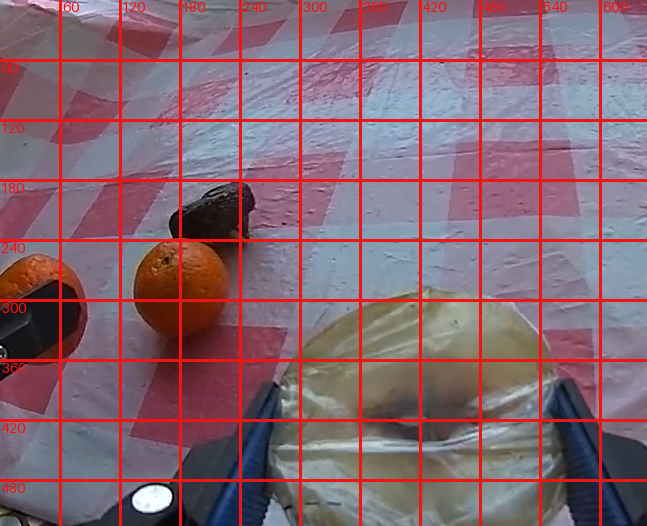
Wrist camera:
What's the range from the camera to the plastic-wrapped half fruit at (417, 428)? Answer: I'd estimate 4.0 inches.
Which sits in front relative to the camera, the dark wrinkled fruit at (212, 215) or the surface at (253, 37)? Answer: It looks like the dark wrinkled fruit at (212, 215) is nearer.
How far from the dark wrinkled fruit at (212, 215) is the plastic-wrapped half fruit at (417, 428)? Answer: Roughly 6.3 inches.
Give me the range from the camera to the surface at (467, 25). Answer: Around 14.2 inches.
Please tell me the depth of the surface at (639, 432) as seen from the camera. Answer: The surface at (639, 432) sits about 5.5 inches away.
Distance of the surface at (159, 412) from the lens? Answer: About 8.1 inches.
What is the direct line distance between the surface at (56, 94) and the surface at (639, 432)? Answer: roughly 19.3 inches
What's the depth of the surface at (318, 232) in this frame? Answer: Estimated at 9.7 inches.
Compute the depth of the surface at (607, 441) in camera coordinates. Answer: The surface at (607, 441) sits about 3.3 inches away.
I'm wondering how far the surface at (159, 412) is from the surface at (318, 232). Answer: Close to 4.2 inches.
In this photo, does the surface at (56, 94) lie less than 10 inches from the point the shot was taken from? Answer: no
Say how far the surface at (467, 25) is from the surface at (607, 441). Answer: 13.7 inches
